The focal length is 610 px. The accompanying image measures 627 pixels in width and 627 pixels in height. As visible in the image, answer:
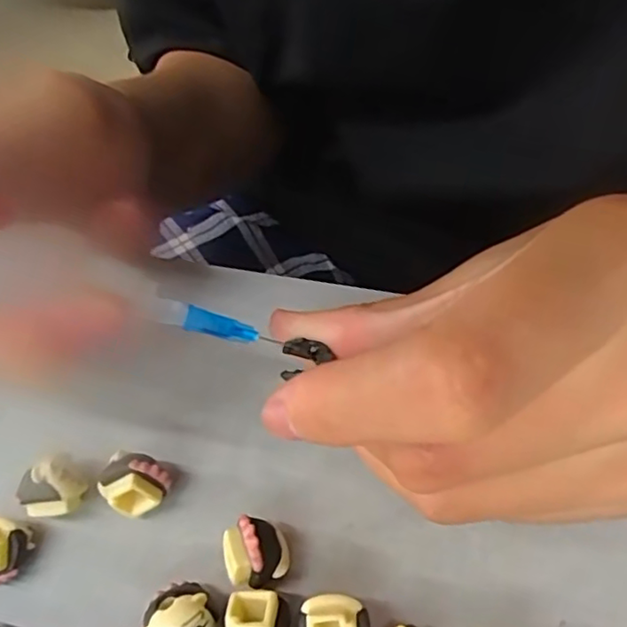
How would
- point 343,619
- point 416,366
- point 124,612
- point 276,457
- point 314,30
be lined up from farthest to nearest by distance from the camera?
point 314,30 → point 276,457 → point 124,612 → point 343,619 → point 416,366

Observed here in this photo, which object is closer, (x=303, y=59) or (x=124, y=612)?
(x=124, y=612)

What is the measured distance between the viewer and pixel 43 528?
0.161 meters

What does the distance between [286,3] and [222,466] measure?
0.204 meters

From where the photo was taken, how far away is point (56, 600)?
0.494 ft

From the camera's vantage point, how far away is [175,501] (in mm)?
162

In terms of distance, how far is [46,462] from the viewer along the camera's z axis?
0.155 m

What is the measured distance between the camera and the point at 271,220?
15.87 inches

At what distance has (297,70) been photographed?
30.1 centimetres

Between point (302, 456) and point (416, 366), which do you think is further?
point (302, 456)

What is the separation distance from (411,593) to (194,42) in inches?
12.26

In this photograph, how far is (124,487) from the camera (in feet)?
0.496

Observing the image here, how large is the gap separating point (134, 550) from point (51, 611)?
24mm

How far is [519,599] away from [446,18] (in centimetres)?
21.4

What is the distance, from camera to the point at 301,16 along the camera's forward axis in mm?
276

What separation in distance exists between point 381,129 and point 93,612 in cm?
24.0

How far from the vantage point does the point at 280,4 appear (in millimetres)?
277

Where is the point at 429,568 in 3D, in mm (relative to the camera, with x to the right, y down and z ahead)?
(29, 63, 143)

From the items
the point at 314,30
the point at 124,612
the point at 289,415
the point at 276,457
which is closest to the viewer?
the point at 289,415

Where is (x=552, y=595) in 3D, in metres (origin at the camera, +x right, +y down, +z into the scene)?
(0.058, 0.068, 0.137)

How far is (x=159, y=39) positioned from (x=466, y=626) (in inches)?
13.52

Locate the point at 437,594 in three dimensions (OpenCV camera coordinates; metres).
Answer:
(0.030, 0.068, 0.139)

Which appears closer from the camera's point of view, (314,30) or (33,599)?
(33,599)
